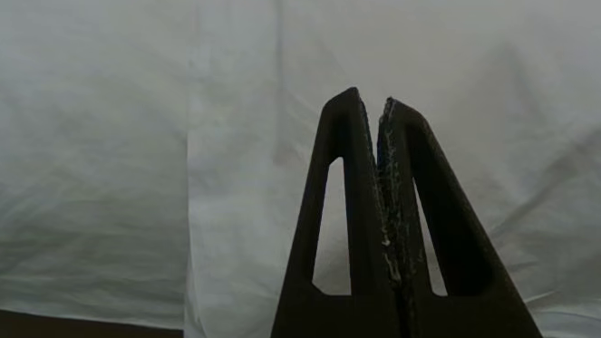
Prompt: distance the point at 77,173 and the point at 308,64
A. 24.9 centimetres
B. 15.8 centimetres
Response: B

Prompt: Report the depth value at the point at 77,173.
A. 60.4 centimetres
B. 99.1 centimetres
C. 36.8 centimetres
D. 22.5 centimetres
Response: C

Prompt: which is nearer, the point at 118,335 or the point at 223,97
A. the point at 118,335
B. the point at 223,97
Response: B

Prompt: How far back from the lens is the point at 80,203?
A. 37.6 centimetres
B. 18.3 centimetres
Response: A

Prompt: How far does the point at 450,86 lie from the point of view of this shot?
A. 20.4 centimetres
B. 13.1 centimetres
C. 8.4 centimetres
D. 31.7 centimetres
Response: D

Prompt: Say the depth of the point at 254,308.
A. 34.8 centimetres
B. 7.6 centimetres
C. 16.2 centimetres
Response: A

